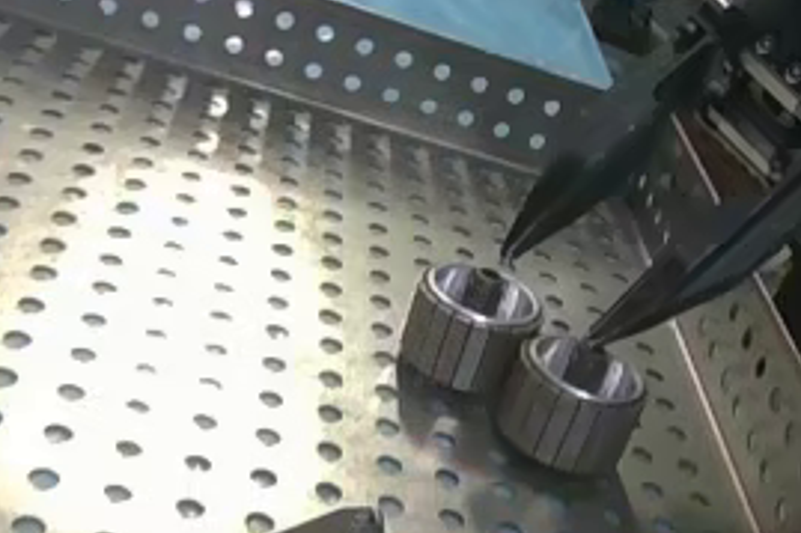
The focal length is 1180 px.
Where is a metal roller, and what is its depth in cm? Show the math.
Location: (576, 397)
Edges: (511, 376), (631, 436)
Size in the image = √((631 − 511)² + (436 − 376)²) = 134 px
Actual size ≈ 3.5 cm
Distance from the camera = focal length × actual size / size in the image = 1180 × 3.5 / 134 = 30.8 cm
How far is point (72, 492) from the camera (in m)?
0.24
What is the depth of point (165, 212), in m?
0.34
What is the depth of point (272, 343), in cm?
30.9
